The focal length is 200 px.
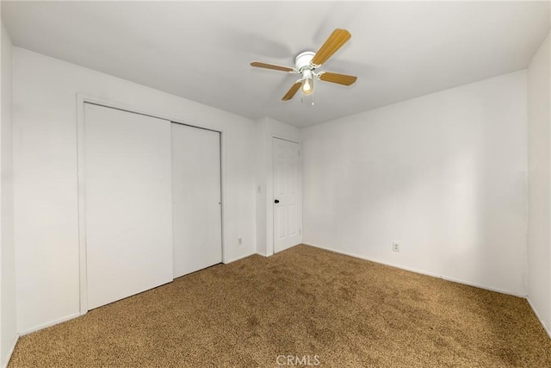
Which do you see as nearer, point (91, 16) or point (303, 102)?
point (91, 16)

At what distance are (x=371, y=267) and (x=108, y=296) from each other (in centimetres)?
318

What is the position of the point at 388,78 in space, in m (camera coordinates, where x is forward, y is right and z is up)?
(2.22, 1.24, 1.15)

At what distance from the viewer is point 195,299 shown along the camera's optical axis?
2.15m

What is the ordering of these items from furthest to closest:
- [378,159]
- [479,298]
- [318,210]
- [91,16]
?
1. [318,210]
2. [378,159]
3. [479,298]
4. [91,16]

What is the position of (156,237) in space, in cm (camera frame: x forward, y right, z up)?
(241, -142, -63)

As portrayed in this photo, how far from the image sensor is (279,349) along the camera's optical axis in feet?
4.89

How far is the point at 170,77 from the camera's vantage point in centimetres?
215

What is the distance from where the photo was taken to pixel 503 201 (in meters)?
2.18

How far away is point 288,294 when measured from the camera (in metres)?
2.23

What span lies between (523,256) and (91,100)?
4594 mm

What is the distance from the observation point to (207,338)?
1.61 m

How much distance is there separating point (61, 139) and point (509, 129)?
4.41 meters

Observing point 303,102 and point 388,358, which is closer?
point 388,358

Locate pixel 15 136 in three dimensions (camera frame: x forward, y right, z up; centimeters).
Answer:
(162, -207, 38)

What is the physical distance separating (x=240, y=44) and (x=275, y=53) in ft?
0.98

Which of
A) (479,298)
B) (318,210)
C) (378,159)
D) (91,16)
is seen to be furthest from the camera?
(318,210)

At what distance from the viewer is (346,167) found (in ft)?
11.3

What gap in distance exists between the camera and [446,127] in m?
2.51

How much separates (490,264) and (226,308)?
2.88m

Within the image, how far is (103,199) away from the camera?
6.72 ft

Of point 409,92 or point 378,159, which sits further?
point 378,159

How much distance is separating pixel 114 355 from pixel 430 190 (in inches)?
140
